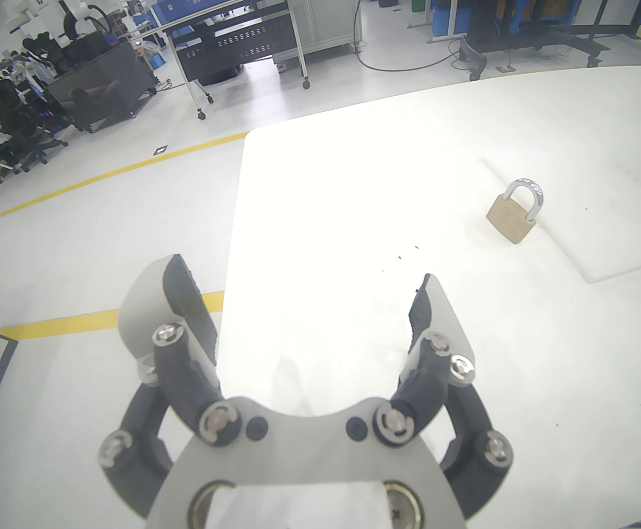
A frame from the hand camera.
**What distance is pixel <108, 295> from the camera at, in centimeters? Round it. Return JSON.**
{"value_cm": 140}

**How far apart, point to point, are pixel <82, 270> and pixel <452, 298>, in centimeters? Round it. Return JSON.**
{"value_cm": 218}

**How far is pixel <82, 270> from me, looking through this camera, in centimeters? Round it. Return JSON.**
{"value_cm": 157}

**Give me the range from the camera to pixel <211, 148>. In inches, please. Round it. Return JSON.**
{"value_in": 81}

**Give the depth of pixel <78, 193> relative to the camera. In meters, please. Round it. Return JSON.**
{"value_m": 2.21}

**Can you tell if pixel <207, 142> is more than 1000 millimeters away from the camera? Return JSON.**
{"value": true}

